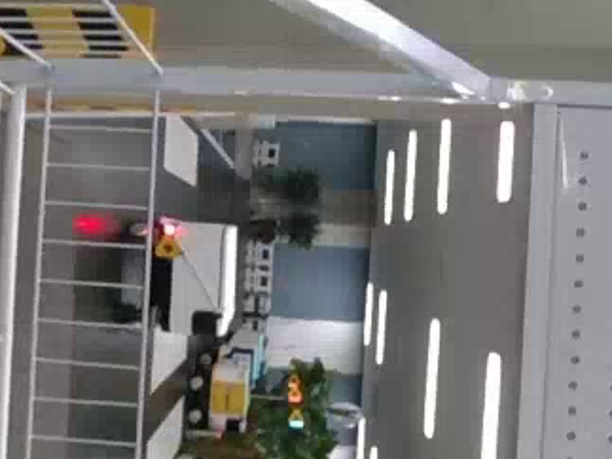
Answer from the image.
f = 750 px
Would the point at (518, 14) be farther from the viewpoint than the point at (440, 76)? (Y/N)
Y
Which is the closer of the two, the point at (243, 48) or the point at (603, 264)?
point at (603, 264)
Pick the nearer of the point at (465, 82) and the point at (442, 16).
point at (465, 82)
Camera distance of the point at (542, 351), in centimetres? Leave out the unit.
49
